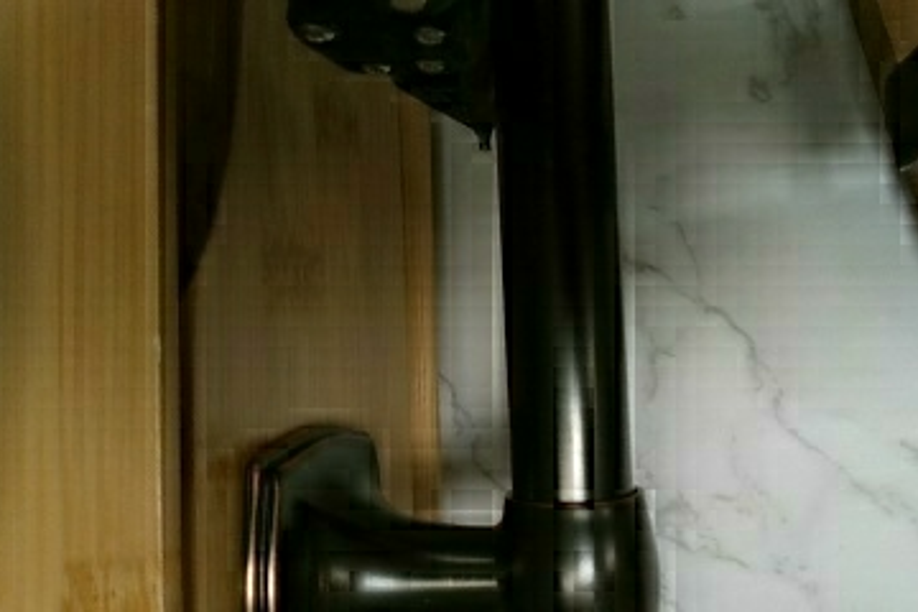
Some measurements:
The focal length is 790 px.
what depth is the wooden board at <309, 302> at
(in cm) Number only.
15.3
